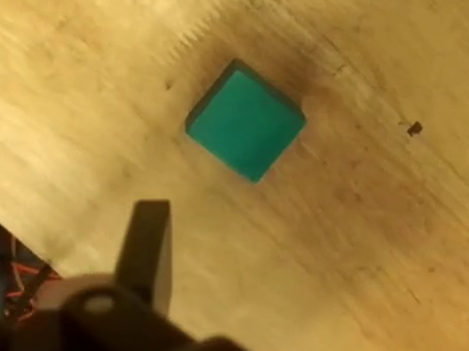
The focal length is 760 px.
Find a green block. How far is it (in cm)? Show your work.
Location: (246, 125)
Edges: (207, 91), (282, 152)
Apparent size = √((282 - 207)² + (152 - 91)²) = 97 px
True size ≈ 3.6 cm
Depth = focal length × true size / apparent size = 760 × 3.6 / 97 = 28.2 cm
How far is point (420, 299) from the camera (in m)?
0.329
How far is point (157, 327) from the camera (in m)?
0.109
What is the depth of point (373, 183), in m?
0.316
